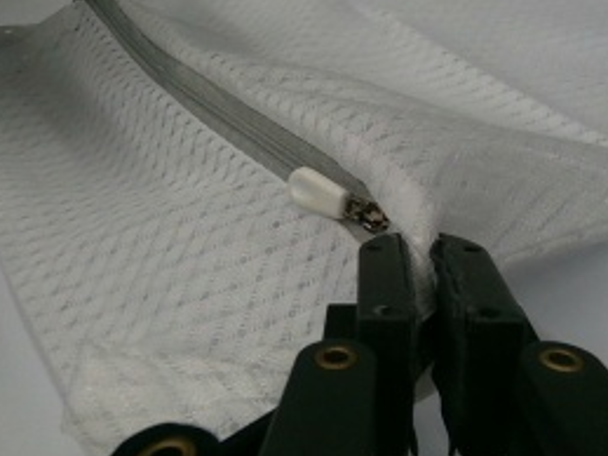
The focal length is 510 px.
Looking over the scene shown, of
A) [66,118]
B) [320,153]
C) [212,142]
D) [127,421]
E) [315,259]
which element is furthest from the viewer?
[66,118]

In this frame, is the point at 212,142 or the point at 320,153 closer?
the point at 320,153

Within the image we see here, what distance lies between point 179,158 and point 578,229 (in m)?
0.14

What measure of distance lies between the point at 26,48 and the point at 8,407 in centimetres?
17.7

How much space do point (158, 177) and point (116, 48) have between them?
7.6cm

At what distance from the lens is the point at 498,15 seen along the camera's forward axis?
0.721 feet

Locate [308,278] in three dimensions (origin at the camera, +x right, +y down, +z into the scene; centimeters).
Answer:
(0.2, 1.3, 13.2)

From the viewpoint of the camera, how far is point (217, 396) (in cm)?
11.4

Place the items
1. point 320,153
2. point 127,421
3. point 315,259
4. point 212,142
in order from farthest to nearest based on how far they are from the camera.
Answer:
point 212,142 > point 320,153 > point 315,259 > point 127,421

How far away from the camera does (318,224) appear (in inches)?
5.62

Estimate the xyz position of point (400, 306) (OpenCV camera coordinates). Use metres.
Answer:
(0.014, 0.012, 0.075)

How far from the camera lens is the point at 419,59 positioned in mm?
210

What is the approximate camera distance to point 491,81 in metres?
0.19

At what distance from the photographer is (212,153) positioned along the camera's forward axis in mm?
184

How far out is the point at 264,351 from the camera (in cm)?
12.3

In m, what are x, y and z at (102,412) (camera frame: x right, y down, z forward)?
(-0.045, 0.041, 0.119)

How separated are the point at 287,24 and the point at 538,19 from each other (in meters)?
0.12

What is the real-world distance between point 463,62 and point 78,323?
165mm

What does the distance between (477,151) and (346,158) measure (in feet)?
0.12

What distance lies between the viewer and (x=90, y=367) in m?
0.13

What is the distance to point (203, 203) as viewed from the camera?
174 mm

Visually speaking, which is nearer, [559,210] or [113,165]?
[559,210]

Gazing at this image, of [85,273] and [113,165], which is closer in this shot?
[85,273]
